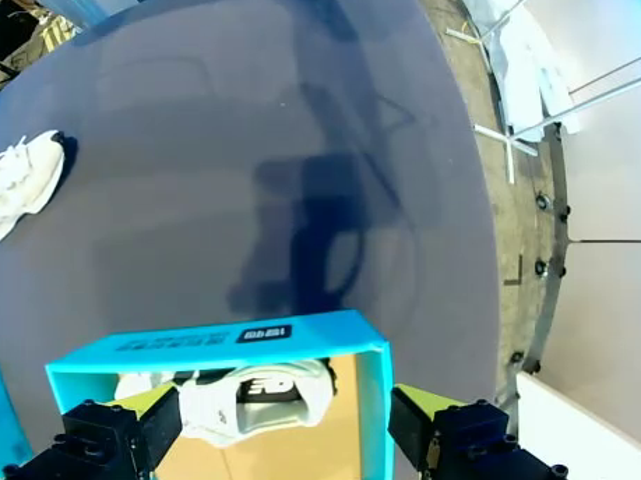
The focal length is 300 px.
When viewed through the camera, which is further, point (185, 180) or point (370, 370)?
point (185, 180)

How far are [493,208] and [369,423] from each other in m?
1.22

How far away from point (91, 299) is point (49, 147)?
0.829ft

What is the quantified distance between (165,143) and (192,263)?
0.18 metres

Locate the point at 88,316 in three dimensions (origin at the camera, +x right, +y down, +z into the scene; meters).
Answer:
(-0.353, 0.107, 0.339)

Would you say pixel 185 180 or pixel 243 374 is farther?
pixel 185 180

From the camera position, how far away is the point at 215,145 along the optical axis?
369 millimetres

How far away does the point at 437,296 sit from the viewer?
383 mm

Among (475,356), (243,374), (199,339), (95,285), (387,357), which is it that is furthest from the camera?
(475,356)

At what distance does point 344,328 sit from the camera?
28.6cm

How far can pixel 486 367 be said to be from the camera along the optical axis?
0.39 m

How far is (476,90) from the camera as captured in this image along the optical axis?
1.23 meters

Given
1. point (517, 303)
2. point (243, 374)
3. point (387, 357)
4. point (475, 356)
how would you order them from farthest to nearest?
point (517, 303)
point (475, 356)
point (243, 374)
point (387, 357)

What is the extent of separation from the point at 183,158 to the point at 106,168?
0.13 meters

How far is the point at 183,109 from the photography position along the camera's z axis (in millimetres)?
368

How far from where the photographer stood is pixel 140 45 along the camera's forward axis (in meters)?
0.37

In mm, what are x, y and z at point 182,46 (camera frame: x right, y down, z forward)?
(-211, -330, 372)

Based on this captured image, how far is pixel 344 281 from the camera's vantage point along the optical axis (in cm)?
37.2

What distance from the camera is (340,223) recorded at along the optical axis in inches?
14.79

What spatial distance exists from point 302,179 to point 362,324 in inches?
7.66

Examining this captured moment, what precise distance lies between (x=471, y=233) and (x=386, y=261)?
14.1 cm

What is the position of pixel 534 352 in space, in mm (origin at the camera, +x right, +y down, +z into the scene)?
(1173, 543, 1197)

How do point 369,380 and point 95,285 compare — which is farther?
point 95,285
